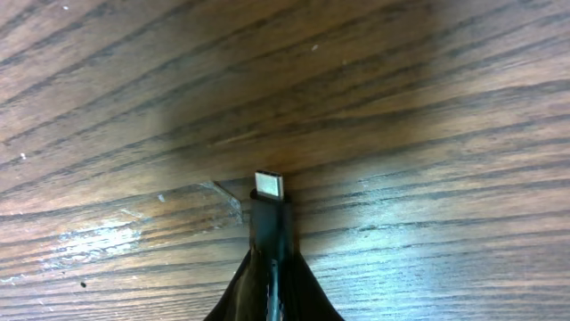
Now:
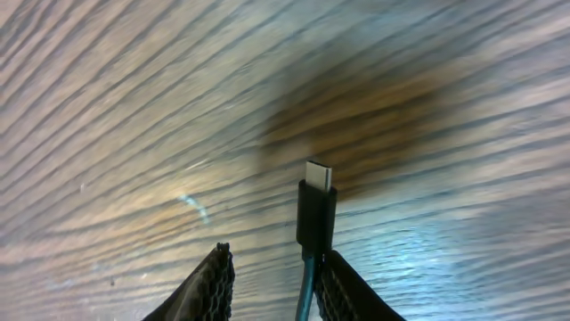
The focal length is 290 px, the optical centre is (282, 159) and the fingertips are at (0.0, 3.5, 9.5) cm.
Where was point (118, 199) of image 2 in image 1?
[90, 179]
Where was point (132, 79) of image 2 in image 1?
out of view
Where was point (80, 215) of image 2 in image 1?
[23, 197]
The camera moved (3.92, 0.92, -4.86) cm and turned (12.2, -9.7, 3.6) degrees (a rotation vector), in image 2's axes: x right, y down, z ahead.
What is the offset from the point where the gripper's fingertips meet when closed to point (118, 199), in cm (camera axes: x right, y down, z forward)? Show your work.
In image 1: (90, 179)
Lens distortion: small
Corrected for the turn = (90, 179) rotated by (-12.2, 9.7, -3.6) degrees = (152, 248)
Parallax in y = 248 - 199 = 49 px
Pixels from centre = 248 - 159 = 89 px
Depth = (focal length * move down - pixels from centre * move ahead) / parallax = (290 * 0.92 - 89 * (-4.86)) / 49 = (266.8 - (-432.54)) / 49 = 699.34 / 49 = 14.3 cm
Right of the camera = (x - centre x) * depth / focal length = (118 - 282) * 14.3 / 290 = -8.1 cm
Down from the camera = (y - centre y) * depth / focal length = (199 - 159) * 14.3 / 290 = 2.0 cm
From the fingertips = (right, down, depth) - fingertips = (-8.1, 2.0, 14.3) - (0.0, 3.5, 9.5) = (-8.1, -1.5, 4.8) cm
Between the fingers? no
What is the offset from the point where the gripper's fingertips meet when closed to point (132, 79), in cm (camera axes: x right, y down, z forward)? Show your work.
In image 1: out of view, so can't triangulate
Depth ~ 12.2 cm
Right of the camera = (x - centre x) * depth / focal length = (132 - 282) * 12.2 / 290 = -6.3 cm
Down from the camera = (y - centre y) * depth / focal length = (79 - 159) * 12.2 / 290 = -3.4 cm
From the fingertips = (right, down, depth) - fingertips = (-6.3, -3.4, 12.2) - (0.0, 3.5, 9.5) = (-6.3, -6.9, 2.7) cm
Between the fingers? no
